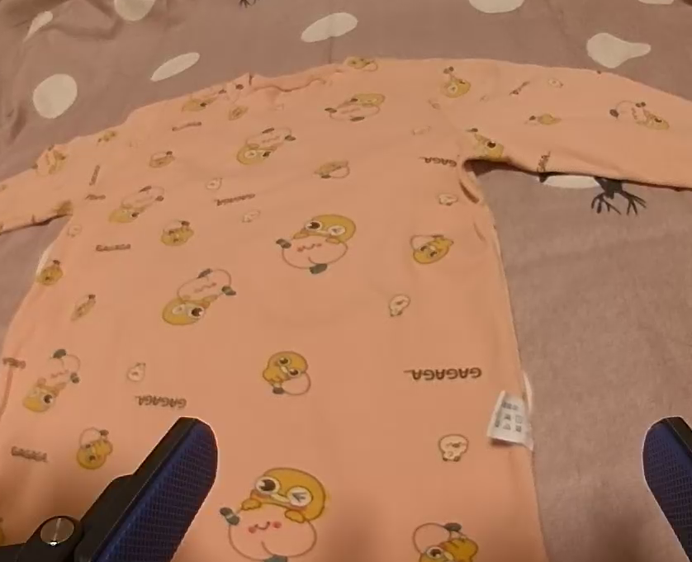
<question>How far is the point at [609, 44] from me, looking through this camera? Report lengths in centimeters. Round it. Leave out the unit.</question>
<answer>40</answer>
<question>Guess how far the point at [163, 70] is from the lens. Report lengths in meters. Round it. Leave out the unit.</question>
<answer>0.57</answer>
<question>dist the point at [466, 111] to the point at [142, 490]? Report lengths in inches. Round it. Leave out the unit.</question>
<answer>13</answer>
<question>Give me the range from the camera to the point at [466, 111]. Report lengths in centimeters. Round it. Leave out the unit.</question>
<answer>35</answer>
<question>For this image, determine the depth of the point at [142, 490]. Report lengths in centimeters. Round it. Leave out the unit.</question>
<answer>8</answer>
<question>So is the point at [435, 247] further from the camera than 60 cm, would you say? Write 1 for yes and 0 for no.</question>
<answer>0</answer>
